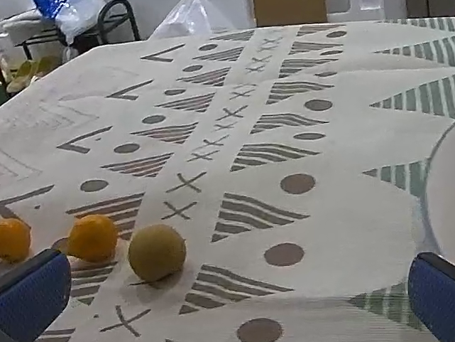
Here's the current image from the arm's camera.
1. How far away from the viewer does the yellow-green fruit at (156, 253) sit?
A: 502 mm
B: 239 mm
B
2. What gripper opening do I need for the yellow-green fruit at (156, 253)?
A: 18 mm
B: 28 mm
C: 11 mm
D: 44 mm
B
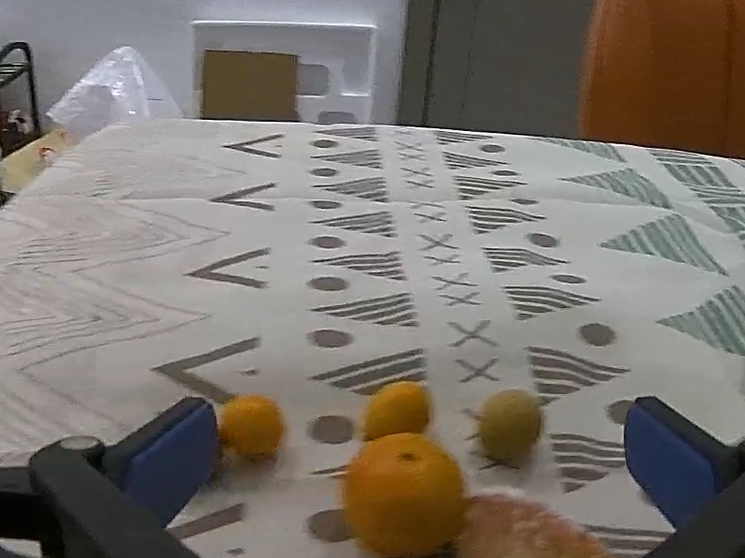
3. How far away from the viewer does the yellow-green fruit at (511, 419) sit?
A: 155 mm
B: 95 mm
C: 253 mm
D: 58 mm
C
